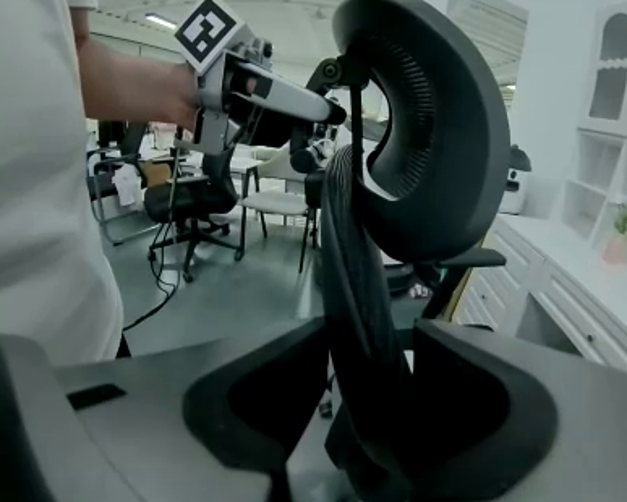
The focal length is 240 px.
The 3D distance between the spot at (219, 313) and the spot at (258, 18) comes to 4.39 m.
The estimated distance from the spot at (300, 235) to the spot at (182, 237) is 0.95 m.
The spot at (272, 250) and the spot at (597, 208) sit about 2.14 m from each other.
